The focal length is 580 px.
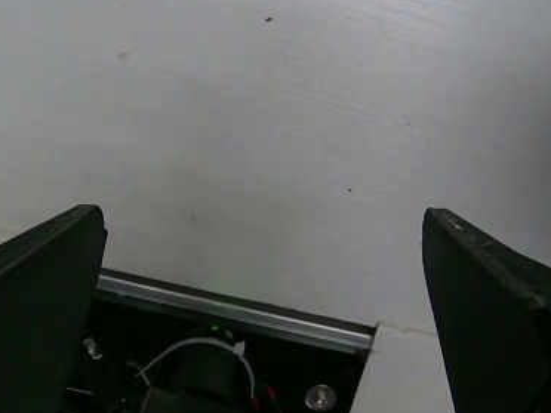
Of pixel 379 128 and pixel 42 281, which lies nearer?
pixel 42 281

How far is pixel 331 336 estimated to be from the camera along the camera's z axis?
0.385m

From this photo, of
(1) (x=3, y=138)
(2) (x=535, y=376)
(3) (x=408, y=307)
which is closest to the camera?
(2) (x=535, y=376)

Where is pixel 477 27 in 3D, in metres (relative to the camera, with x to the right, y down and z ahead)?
(0.114, -0.101, 0.317)

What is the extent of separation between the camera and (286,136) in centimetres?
34.1

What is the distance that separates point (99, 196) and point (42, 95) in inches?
2.69

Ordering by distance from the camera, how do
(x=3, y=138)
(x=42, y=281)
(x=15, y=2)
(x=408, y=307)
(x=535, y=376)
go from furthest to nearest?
(x=408, y=307) → (x=3, y=138) → (x=15, y=2) → (x=42, y=281) → (x=535, y=376)

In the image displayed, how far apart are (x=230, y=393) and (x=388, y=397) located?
0.120 meters

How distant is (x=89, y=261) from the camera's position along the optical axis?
14.4cm

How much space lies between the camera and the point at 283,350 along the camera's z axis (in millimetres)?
384

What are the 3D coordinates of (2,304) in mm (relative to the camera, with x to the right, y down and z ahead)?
(-47, 17, 101)

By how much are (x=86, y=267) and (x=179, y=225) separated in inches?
8.67

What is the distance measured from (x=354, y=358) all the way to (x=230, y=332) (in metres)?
0.082

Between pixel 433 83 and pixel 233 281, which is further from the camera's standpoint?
pixel 233 281

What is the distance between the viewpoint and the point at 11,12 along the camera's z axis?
319 millimetres

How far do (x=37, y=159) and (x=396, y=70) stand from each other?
0.716ft

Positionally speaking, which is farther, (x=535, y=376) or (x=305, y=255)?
(x=305, y=255)

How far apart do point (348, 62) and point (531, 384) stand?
26.3 centimetres

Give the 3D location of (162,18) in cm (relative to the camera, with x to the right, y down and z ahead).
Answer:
(-6.4, -10.5, 31.9)

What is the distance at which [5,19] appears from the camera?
0.321m

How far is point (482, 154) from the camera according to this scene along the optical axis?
342 millimetres

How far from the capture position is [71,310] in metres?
0.133

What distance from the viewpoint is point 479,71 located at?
326 mm
